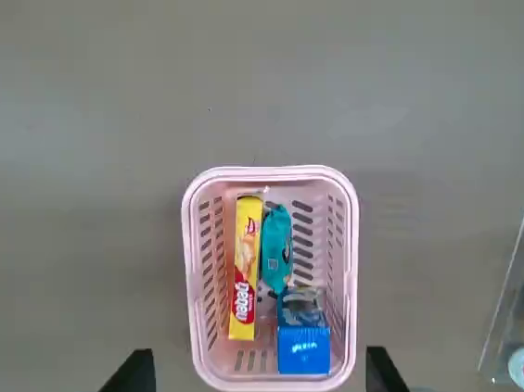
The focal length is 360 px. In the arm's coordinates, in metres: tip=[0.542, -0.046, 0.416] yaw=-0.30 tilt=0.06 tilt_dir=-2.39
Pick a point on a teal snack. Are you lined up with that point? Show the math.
Teal snack: pixel (276, 229)
Where the gripper would land: (285, 220)
Offset right in the picture ≈ -0.011 m
Offset up in the picture ≈ -0.011 m
Picture right, in the arm's axes = (cos(yaw), sin(yaw)) = (cos(-0.30), sin(-0.30)) = (0.955, -0.296)
Picture up, in the arm's axes = (-sin(yaw), cos(yaw)) = (0.296, 0.955)
Move = offset right × picture right + offset up × picture up = -0.011 × (0.955, -0.296) + (-0.011) × (0.296, 0.955) = (-0.014, -0.007) m
Target = tip + move = (0.542, -0.046) + (-0.014, -0.007) = (0.528, -0.053) m
Length of the move = √((-0.014)² + (-0.007)²) = 0.016 m
Lined up (within 0.02 m)? 0.016 < 0.02, so yes
